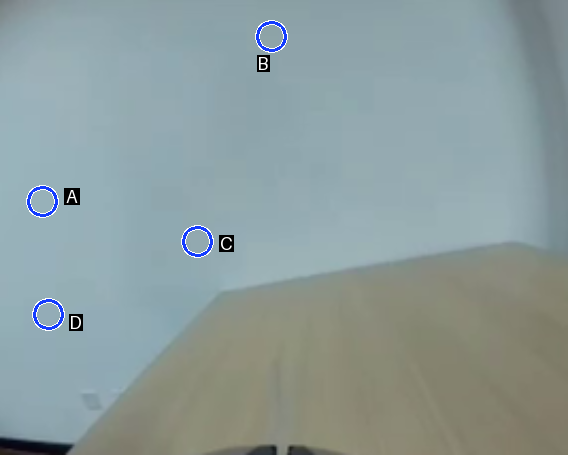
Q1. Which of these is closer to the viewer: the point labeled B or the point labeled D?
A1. the point labeled B

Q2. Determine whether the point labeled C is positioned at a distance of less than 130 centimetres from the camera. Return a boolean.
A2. true

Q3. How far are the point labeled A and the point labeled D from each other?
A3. approx. 47.1 centimetres

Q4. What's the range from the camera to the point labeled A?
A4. approx. 98.2 centimetres

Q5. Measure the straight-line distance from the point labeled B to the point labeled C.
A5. approx. 67.3 centimetres

